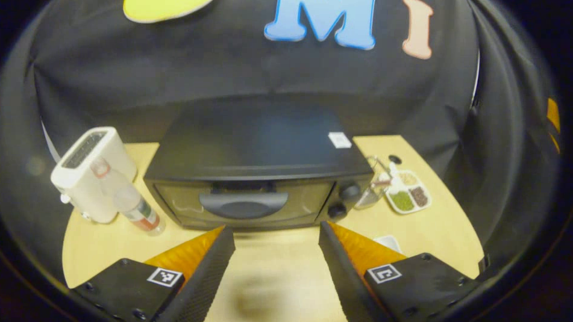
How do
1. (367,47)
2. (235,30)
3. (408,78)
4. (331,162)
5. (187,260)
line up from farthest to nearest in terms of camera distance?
1. (408,78)
2. (367,47)
3. (235,30)
4. (331,162)
5. (187,260)

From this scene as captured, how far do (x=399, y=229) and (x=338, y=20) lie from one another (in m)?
0.665

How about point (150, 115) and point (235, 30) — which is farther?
point (150, 115)

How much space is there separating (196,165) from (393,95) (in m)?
0.760

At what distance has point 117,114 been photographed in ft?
1.559

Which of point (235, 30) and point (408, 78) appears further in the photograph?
point (408, 78)

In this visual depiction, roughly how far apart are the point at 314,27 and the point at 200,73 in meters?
0.376

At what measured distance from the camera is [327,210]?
29.9cm

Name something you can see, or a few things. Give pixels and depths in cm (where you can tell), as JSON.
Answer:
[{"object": "small bottle", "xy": [135, 207], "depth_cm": 23.5}, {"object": "black electric oven", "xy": [253, 164], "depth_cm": 23.2}, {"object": "white toaster", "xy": [87, 173]}, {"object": "curved handle", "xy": [244, 204], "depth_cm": 20.1}]

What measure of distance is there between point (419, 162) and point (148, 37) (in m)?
0.962

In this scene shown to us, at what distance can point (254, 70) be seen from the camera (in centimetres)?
50.0

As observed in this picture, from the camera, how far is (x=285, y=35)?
1.441 ft

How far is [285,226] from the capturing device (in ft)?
1.099

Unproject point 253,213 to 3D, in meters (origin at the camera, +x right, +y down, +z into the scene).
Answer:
(-0.035, 0.067, 0.203)

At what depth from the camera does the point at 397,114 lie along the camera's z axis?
73.4 cm

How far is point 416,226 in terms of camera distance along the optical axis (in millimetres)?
358

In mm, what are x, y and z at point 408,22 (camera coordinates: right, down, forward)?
(483, -565, 425)

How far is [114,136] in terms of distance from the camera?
1.033 ft
